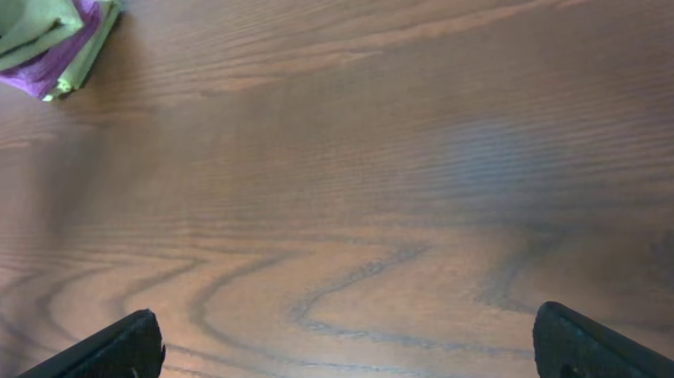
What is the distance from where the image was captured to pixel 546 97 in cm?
26.9

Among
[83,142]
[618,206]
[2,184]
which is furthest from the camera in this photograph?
[2,184]

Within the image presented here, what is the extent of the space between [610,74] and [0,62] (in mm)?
651

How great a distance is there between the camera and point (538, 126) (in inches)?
10.41

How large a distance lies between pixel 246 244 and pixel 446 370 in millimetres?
183

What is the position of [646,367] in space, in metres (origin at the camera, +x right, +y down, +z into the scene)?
(0.051, 0.029, 0.062)

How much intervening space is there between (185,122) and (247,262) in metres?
0.19

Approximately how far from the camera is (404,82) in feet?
1.05

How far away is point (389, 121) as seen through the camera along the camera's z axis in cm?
31.3

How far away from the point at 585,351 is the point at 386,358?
0.19 m

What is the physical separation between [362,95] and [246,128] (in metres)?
0.12

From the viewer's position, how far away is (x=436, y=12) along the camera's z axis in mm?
335

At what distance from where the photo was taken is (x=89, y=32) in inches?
20.80

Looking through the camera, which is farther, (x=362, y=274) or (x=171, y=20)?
(x=171, y=20)

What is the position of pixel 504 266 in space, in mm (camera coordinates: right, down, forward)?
(106, 49, 240)

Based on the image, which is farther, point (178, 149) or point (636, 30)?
point (178, 149)

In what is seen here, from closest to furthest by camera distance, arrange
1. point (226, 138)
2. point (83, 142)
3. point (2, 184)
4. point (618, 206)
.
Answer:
point (618, 206) → point (226, 138) → point (83, 142) → point (2, 184)

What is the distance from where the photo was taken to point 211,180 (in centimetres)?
36.9

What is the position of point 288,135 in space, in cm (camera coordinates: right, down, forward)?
(-4.4, -4.8, 35.1)

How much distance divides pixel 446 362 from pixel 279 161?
0.683 ft

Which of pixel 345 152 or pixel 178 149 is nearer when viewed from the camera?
pixel 345 152

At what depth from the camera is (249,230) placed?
1.081 feet

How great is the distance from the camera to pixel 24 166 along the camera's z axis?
51.7 centimetres
